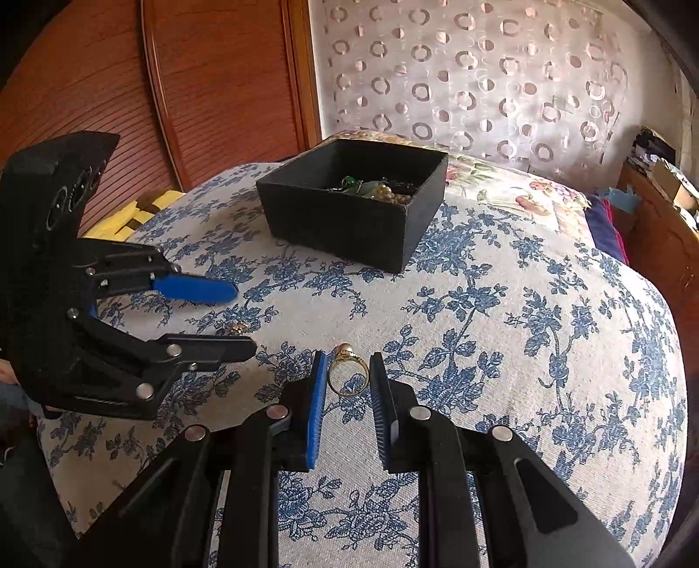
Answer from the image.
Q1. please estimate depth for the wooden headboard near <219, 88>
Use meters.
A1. ~0.708 m

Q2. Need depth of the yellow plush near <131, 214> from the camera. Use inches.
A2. ~19.4 in

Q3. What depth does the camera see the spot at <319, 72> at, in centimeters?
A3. ~167.9 cm

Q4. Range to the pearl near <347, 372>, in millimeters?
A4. ~145 mm

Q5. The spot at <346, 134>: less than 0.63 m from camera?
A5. no

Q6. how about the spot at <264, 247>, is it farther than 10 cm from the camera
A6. yes

